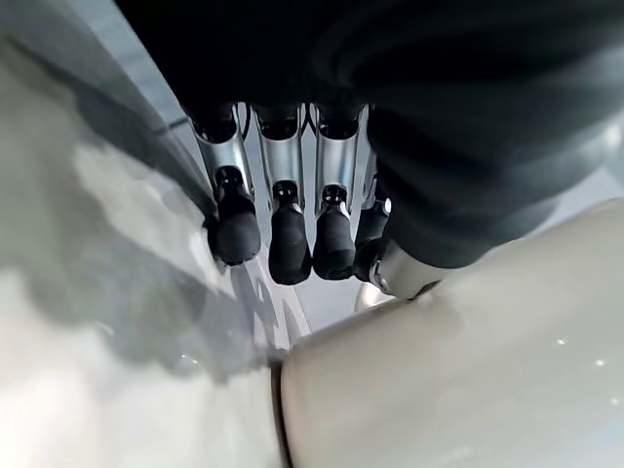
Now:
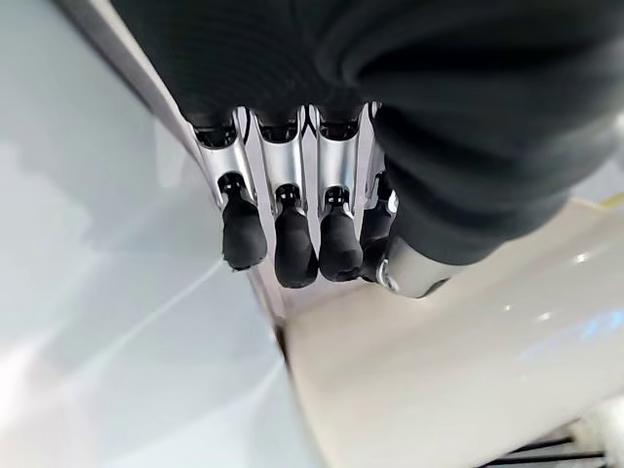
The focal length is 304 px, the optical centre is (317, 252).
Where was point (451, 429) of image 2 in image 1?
out of view
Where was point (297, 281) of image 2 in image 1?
moved
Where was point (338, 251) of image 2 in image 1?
moved
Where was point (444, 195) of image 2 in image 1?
on the gripper
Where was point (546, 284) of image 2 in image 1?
out of view
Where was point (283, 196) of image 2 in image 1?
moved
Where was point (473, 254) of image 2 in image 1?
on the gripper
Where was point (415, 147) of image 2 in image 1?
on the gripper
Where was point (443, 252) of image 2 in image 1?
on the gripper
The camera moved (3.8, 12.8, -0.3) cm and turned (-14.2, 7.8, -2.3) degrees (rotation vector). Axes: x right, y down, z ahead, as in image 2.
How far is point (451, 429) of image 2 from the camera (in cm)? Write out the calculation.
Match in image 1: out of view, so can't triangulate
Depth by eye ≈ 13.1 cm
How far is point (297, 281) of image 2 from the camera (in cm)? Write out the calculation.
Match in image 1: it moved, so can't triangulate
Depth by eye ≈ 13.5 cm
